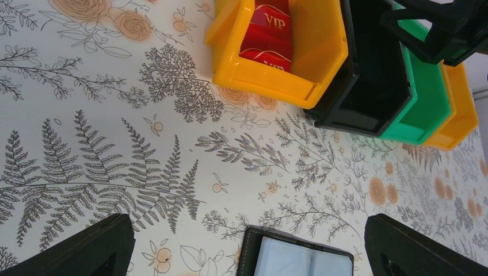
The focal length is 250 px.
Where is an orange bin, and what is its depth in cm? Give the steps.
Location: (460, 125)
Edges: (446, 150), (466, 77)
Span in the image = √((466 − 446)² + (150 − 77)²) = 76 px
True span ≈ 13.7 cm
Distance = focal length × true span / span in the image = 250 × 13.7 / 76 = 45.1 cm
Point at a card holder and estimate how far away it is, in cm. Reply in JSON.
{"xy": [277, 254], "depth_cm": 22.9}
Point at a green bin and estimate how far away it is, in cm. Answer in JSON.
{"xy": [420, 118], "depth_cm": 39.1}
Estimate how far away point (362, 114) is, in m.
0.29
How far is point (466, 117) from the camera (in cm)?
43.9
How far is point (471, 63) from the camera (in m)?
0.68
